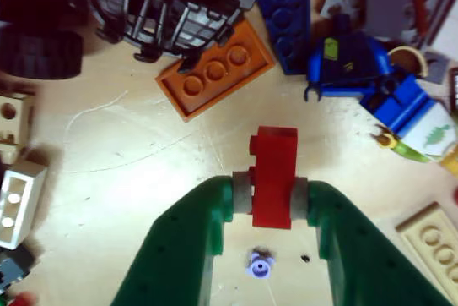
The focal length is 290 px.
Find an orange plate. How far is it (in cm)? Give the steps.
Pixel: (226, 67)
Endpoints: (169, 100), (261, 41)
Span in the image = √((261 − 169)² + (100 − 41)²) = 109 px
True span ≈ 5.4 cm
Distance = focal length × true span / span in the image = 290 × 5.4 / 109 = 14.4 cm
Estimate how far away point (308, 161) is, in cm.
15.9
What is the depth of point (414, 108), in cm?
13.6
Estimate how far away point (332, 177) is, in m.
0.16
